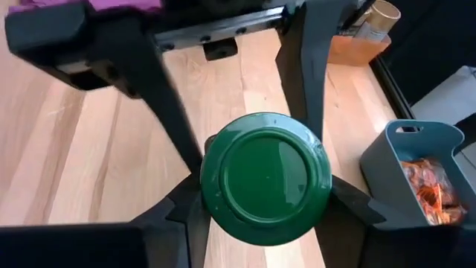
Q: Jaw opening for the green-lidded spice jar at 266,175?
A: approximately 1.7 inches
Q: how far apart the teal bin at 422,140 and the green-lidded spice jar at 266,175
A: approximately 16.0 inches
